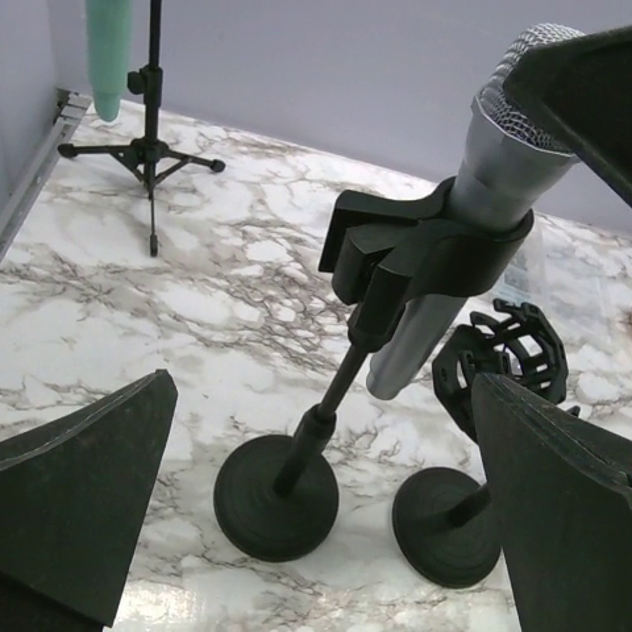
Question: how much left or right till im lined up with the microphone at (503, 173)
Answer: 6.7cm to the right

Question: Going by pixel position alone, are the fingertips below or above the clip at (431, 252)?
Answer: below

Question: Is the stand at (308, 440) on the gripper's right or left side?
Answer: left

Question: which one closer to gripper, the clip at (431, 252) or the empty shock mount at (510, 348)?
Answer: the clip

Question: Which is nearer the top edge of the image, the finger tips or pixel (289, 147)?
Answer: pixel (289, 147)

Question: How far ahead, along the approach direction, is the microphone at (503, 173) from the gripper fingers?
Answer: approximately 9.2cm

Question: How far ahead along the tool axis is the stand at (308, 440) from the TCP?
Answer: approximately 8.2cm

